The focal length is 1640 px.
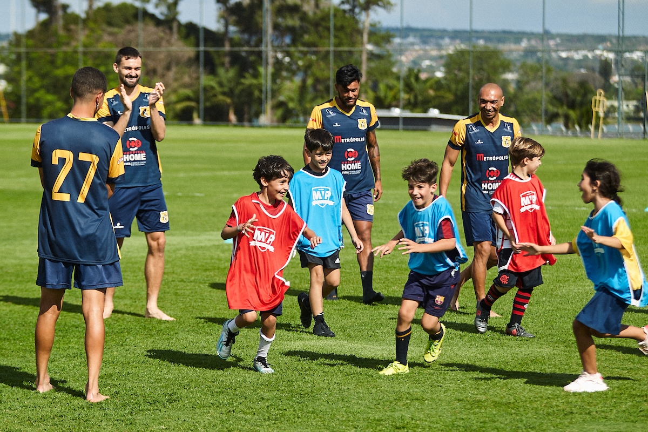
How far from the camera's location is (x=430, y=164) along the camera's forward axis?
11320mm

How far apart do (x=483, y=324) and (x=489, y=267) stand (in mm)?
2567

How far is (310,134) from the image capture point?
14.2m

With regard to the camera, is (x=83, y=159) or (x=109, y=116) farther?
(x=109, y=116)

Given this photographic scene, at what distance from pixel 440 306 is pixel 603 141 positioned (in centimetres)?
6058

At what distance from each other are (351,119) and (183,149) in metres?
43.9

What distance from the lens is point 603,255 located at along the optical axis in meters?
10.2

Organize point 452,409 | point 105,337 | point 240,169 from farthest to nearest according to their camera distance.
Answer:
point 240,169 → point 105,337 → point 452,409

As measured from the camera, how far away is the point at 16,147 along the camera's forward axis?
61.1 m

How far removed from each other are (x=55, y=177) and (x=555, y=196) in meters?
24.5

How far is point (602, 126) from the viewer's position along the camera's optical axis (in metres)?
79.9

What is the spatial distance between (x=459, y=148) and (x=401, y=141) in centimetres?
5372

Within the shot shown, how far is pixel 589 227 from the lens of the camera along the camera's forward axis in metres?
10.4

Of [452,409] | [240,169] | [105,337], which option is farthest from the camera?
[240,169]

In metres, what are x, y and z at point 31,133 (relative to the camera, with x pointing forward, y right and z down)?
(79.50, -14.14, -4.01)

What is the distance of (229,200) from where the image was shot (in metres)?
33.5

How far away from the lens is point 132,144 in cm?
1535

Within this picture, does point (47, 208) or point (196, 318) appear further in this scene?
point (196, 318)

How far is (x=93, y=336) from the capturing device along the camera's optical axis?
10.4 m

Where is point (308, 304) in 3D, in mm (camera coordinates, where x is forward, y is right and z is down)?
(14609, -142, 784)

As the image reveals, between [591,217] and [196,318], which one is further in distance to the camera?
[196,318]

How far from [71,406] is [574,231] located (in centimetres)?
1546

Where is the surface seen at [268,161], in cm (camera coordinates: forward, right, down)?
(1120, -38, -37)
